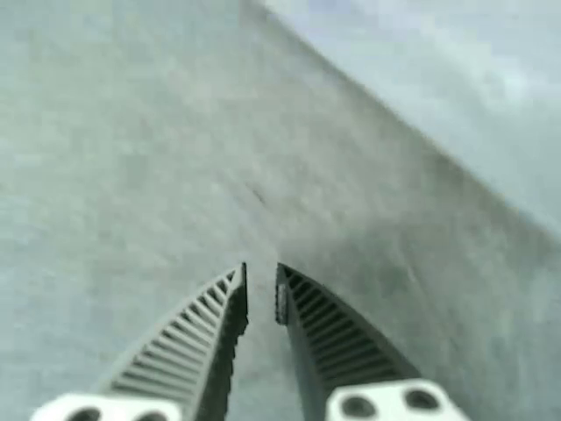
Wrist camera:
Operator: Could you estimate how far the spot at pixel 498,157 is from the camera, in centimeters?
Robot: It's roughly 19 centimeters from the lens.
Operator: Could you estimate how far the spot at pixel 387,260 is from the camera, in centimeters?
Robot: It's roughly 18 centimeters from the lens.
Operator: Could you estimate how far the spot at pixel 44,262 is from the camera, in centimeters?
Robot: It's roughly 20 centimeters from the lens.
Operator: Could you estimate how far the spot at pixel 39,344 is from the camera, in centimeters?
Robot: It's roughly 18 centimeters from the lens.
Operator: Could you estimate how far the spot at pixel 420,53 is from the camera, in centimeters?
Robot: It's roughly 22 centimeters from the lens.
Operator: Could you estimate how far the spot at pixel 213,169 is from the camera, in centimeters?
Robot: It's roughly 21 centimeters from the lens.
